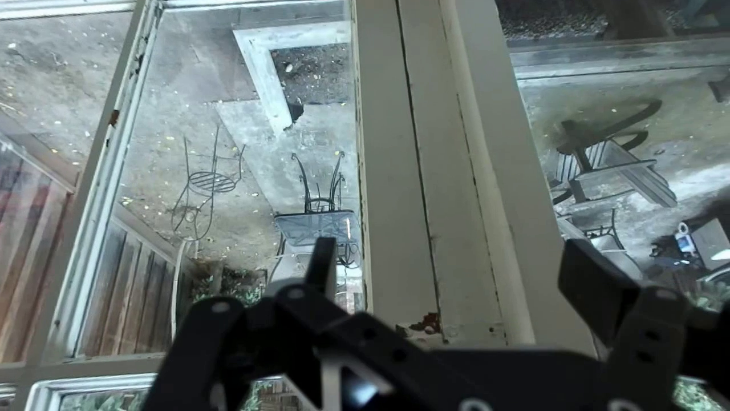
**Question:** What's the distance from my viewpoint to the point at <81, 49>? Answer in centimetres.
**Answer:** 54cm

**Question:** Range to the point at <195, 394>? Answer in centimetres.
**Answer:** 8cm

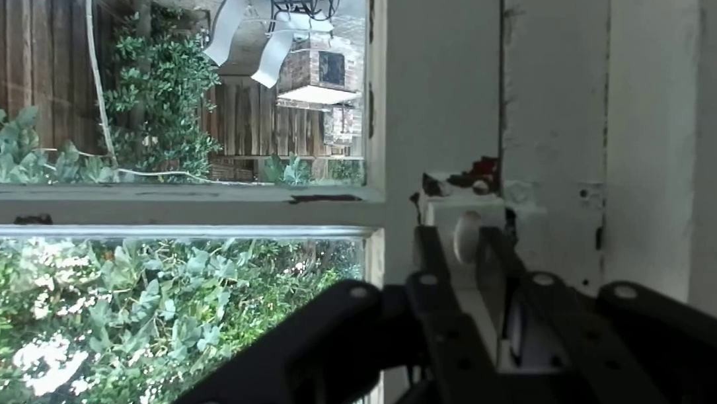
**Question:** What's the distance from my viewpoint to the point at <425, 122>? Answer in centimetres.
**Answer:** 20cm

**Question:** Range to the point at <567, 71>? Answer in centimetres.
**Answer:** 20cm

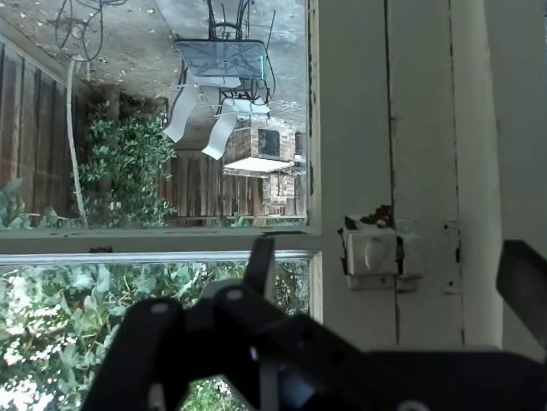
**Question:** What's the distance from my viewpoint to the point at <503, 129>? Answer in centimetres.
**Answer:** 23cm

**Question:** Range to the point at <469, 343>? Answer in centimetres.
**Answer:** 26cm

